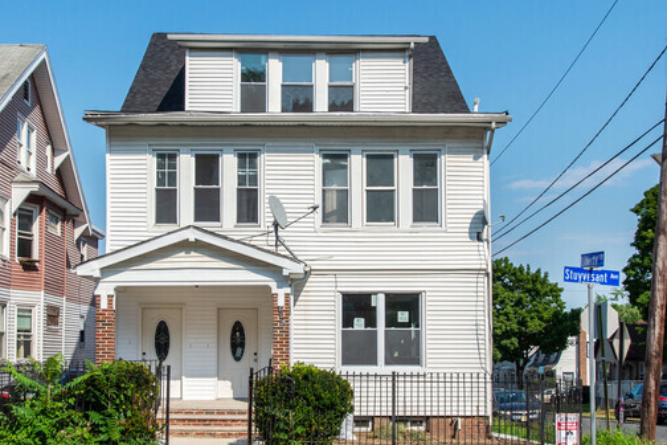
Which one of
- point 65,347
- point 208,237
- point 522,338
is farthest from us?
point 522,338

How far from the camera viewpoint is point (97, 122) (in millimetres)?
17373

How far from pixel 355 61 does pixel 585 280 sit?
852 cm

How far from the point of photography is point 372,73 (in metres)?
18.5

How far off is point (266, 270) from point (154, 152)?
12.6 feet

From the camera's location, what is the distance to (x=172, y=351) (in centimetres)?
1815

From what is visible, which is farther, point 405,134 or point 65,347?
point 65,347

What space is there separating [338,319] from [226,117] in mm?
5018

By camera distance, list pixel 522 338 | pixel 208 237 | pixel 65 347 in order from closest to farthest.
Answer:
pixel 208 237 < pixel 65 347 < pixel 522 338

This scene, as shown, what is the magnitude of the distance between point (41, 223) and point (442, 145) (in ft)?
41.9

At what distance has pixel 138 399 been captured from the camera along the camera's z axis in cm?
1294

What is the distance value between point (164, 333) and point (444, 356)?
628 cm

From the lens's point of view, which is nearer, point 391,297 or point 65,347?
point 391,297

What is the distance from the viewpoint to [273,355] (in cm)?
1631

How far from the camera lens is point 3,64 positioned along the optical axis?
22601 millimetres

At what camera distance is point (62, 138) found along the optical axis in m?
26.7

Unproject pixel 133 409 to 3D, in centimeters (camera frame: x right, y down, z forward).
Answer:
(-323, 302, 1293)

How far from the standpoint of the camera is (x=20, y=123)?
2360cm

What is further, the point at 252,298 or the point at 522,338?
the point at 522,338

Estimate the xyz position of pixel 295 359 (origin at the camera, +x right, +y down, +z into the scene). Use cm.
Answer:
(-82, 298, 1750)

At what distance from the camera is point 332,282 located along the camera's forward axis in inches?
698

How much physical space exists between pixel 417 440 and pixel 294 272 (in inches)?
167

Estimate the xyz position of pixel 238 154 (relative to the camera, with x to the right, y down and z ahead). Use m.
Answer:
(-2.11, -1.52, 18.02)
